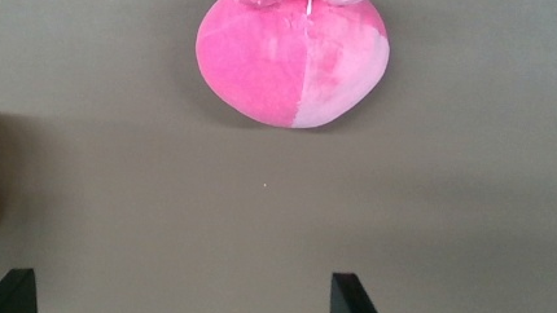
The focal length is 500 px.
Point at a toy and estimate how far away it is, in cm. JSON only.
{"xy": [295, 49], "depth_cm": 42.9}
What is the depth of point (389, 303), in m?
0.59
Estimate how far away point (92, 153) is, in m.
0.60
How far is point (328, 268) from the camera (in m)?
0.59
